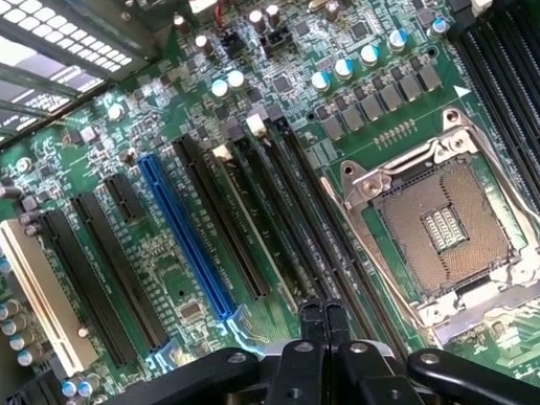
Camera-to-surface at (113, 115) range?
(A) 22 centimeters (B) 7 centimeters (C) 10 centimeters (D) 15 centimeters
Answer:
(A)
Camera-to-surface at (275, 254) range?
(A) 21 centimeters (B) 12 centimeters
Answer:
(A)
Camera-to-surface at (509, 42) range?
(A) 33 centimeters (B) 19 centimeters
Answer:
(B)
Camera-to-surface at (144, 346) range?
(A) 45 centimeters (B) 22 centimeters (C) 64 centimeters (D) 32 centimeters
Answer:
(B)
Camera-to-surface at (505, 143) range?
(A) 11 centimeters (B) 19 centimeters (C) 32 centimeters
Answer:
(B)
